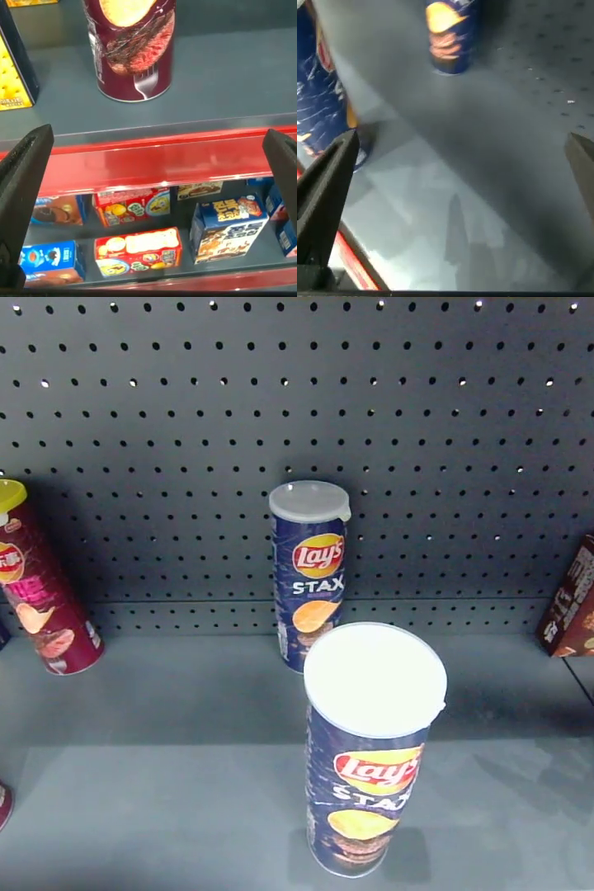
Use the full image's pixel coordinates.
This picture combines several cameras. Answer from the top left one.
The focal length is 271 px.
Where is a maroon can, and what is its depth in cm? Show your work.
Pixel: (129, 49)
Edge pixels: (92, 51), (172, 51)
Apparent size = 172 - 92 = 80 px
Real size ~ 5.9 cm
Distance from the camera = focal length * real size / apparent size = 271 * 5.9 / 80 = 20.0 cm
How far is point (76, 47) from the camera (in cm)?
27.8
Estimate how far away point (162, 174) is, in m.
0.206
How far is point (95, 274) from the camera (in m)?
0.504
